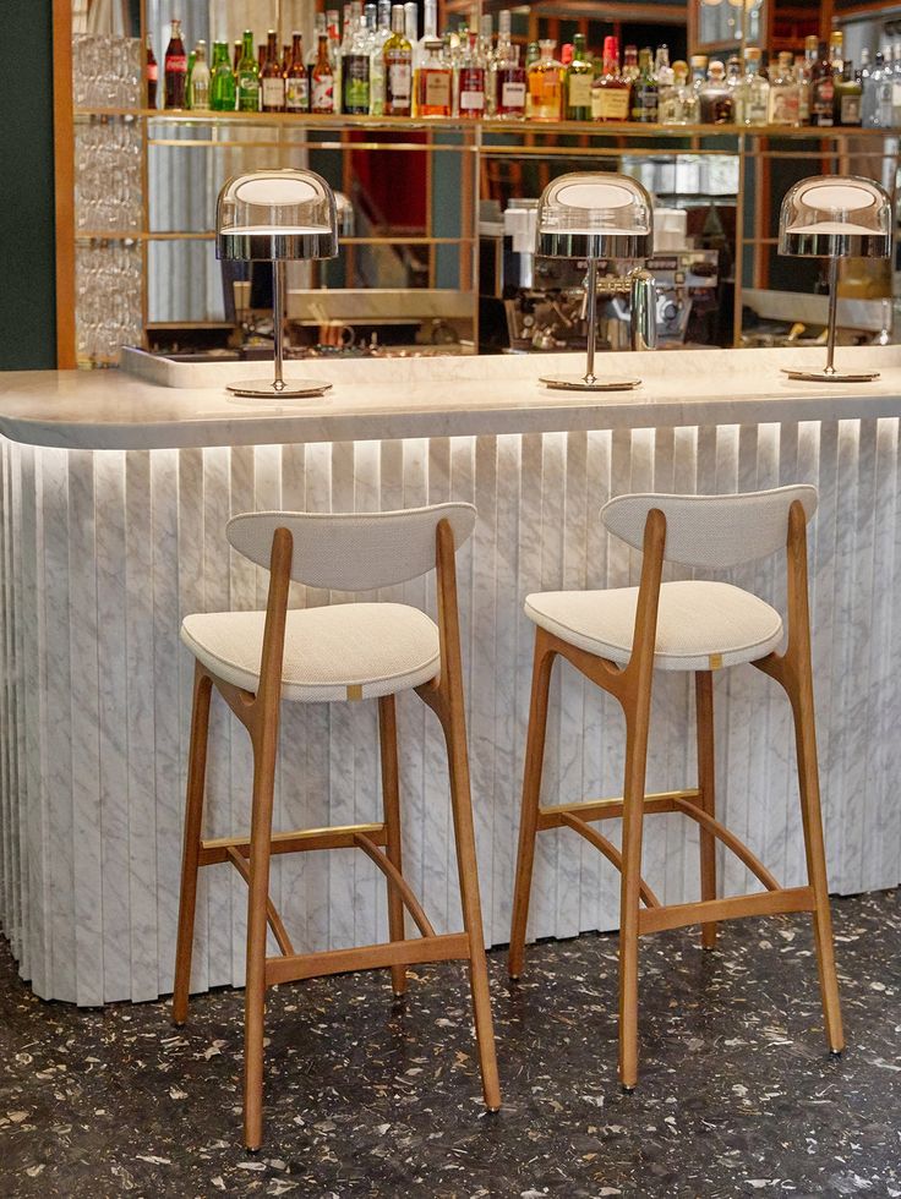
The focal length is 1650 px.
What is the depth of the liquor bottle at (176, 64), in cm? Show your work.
Edge pixels: (176, 19), (176, 110)
Physical span ≈ 28.5 cm
Span in the image = 110 - 19 = 91 px
Distance = focal length · physical span / span in the image = 1650 · 28.5 / 91 = 516.8 cm
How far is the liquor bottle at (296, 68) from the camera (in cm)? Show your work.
Edge pixels: (296, 32), (296, 113)
Physical span ≈ 25.8 cm
Span in the image = 113 - 32 = 81 px
Distance = focal length · physical span / span in the image = 1650 · 25.8 / 81 = 525.6 cm
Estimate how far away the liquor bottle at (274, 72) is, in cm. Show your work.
Edge pixels: (271, 31), (273, 112)
Physical span ≈ 26.0 cm
Span in the image = √((273 - 271)² + (112 - 31)²) = 81 px
Distance = focal length · physical span / span in the image = 1650 · 26.0 / 81 = 529.6 cm
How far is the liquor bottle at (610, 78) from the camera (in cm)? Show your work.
Edge pixels: (613, 36), (609, 122)
Physical span ≈ 29.5 cm
Span in the image = √((613 - 609)² + (122 - 36)²) = 86 px
Distance = focal length · physical span / span in the image = 1650 · 29.5 / 86 = 566.0 cm
